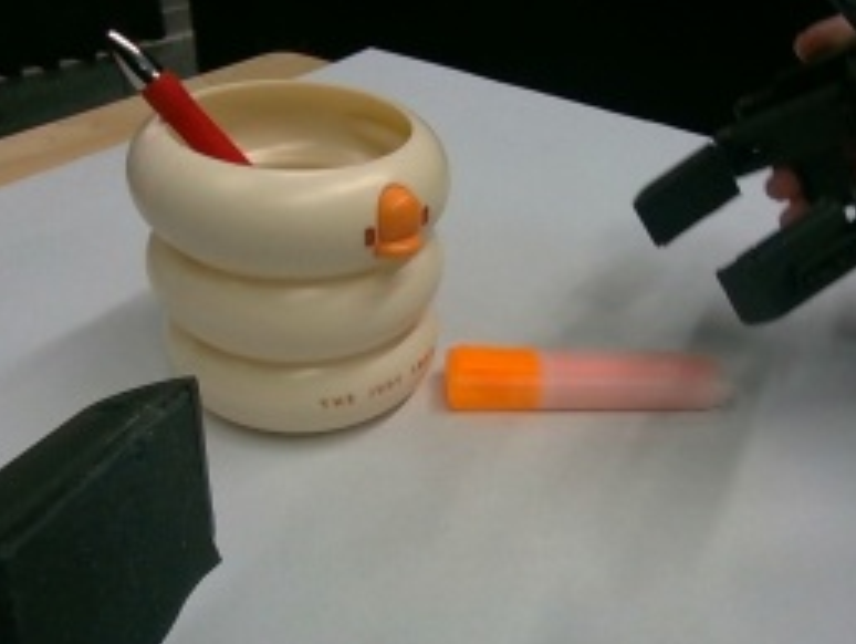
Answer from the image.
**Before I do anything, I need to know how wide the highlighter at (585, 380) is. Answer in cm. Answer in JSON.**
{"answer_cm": 2.3}

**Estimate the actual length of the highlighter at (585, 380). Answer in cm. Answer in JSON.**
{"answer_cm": 11.5}

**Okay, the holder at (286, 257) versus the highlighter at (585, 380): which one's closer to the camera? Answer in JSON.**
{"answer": "holder"}

